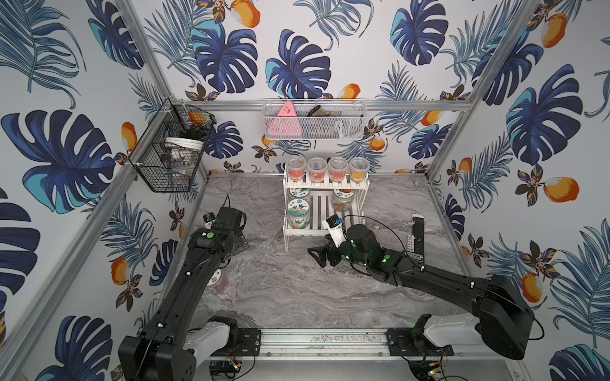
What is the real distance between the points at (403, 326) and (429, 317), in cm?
15.3
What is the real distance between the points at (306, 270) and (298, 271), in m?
0.03
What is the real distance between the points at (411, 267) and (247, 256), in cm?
62.8
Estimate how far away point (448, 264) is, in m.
0.94
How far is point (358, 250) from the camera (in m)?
0.63
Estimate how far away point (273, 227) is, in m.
1.05
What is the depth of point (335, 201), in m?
0.90
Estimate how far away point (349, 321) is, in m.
0.81
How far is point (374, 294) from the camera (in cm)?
86.3
